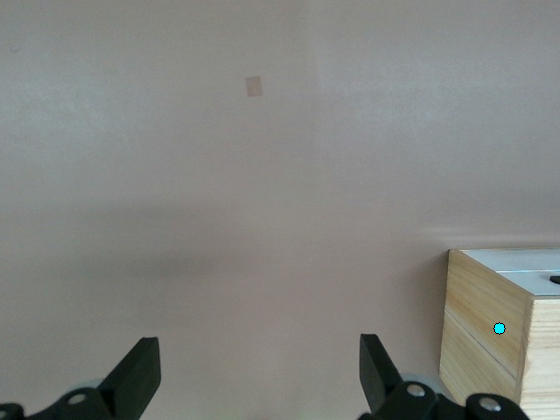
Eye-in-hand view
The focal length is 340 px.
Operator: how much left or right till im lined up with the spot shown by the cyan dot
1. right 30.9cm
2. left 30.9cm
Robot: 1.
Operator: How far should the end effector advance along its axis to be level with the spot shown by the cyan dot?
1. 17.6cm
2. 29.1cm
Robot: 2.
